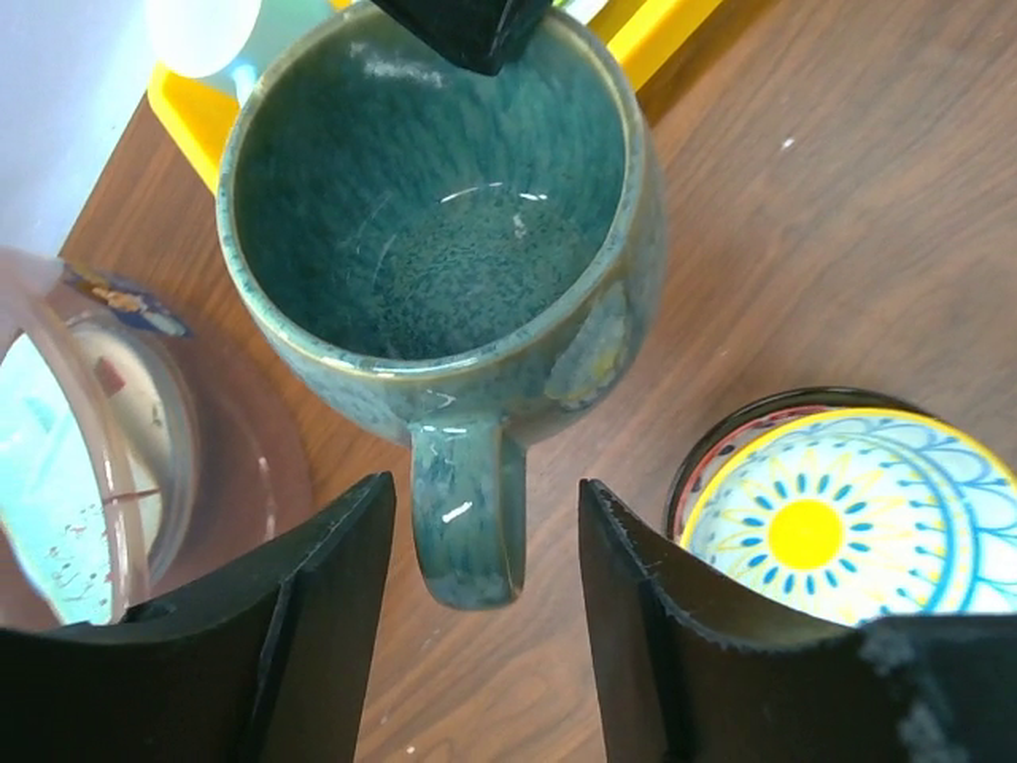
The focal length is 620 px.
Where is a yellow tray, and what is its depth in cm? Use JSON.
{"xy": [641, 30], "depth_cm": 27.1}
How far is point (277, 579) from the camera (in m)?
0.08
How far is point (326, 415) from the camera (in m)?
0.42
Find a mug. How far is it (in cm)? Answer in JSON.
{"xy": [442, 231], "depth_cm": 18.0}
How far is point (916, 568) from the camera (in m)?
0.24
